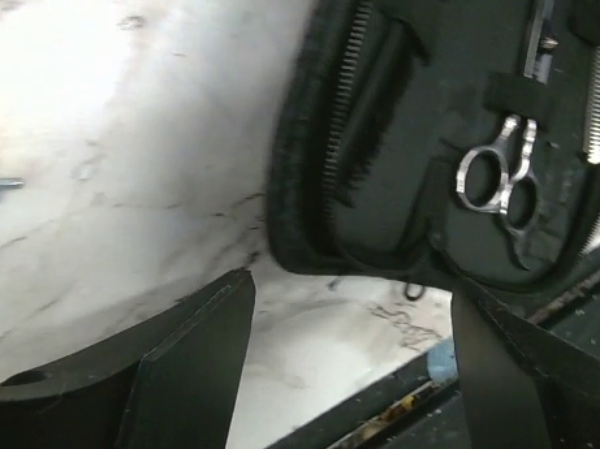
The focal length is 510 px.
The forward distance from the fingertips along the gripper's pointing direction to the scissors at pixel (540, 40) is 119 millimetres.
With the gripper as reference, the scissors at pixel (540, 40) sit to the right.
